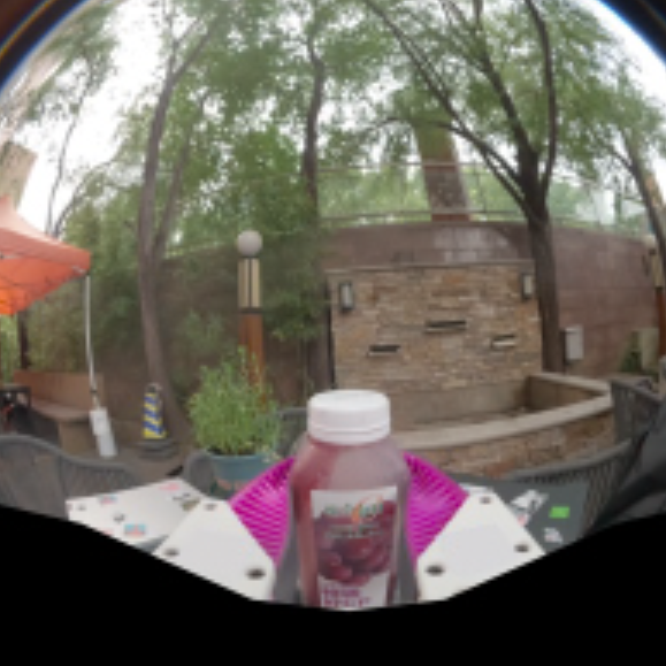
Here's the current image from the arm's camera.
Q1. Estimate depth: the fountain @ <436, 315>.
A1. Around 116.6 in.

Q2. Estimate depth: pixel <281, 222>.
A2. Around 107.0 in.

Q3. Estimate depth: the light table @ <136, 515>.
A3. Around 14.3 in.

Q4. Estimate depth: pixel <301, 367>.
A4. Around 110.3 in.

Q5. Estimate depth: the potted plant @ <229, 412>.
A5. Around 20.0 in.

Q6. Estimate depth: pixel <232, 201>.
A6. Around 108.5 in.

